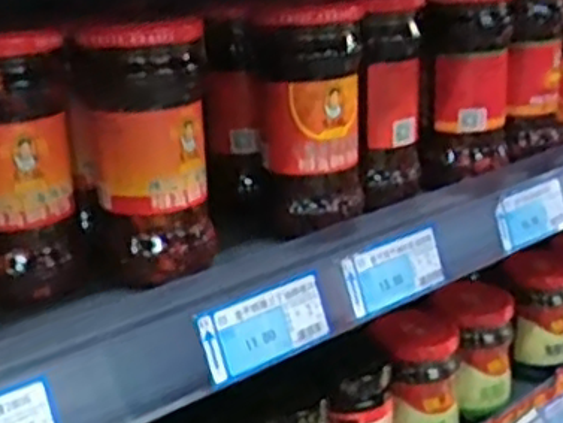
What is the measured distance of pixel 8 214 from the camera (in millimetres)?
410

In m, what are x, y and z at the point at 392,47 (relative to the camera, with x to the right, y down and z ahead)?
(0.068, -0.101, 0.520)

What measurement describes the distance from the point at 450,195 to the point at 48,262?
0.274m

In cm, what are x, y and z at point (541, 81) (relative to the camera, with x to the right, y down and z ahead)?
(18.6, -9.3, 61.1)

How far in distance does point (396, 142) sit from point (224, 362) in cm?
19.6

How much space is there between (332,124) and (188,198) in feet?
0.326

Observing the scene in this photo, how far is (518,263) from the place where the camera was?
71.8cm

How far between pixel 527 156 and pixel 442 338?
0.146 m

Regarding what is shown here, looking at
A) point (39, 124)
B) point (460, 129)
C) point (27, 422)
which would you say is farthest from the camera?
point (460, 129)

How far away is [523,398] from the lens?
0.697m

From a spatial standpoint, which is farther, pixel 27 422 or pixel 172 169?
pixel 172 169

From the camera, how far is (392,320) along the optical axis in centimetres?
62.7

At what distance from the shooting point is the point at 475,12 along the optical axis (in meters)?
0.554

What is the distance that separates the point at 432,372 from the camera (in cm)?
61.3

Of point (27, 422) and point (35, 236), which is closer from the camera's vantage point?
point (27, 422)

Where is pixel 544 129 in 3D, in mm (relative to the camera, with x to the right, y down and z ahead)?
(193, -60, 625)

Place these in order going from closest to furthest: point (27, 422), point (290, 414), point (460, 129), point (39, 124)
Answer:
point (27, 422) < point (39, 124) < point (290, 414) < point (460, 129)

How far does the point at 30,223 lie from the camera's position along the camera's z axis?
41.3 centimetres

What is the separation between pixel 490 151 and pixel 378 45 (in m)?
0.128

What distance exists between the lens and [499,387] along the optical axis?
66.8 cm

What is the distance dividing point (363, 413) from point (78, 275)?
8.78 inches

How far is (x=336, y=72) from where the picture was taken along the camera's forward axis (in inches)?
19.03

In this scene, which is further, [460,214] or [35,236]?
[460,214]
